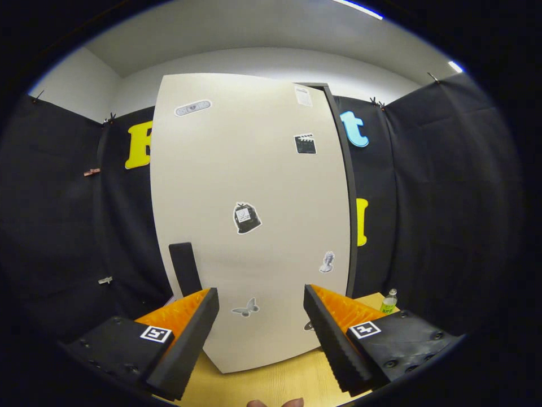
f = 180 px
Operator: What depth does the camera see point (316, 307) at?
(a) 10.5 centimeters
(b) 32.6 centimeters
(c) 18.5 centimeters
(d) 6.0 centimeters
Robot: (a)
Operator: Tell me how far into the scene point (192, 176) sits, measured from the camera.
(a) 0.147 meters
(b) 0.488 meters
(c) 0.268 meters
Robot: (c)
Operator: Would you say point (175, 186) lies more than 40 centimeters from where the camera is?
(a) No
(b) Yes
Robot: (a)
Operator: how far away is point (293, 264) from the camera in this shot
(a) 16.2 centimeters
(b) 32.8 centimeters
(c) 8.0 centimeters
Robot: (b)
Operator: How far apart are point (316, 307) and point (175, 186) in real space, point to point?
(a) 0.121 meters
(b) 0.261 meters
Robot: (b)
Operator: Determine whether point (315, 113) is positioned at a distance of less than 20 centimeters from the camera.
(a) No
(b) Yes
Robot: (a)
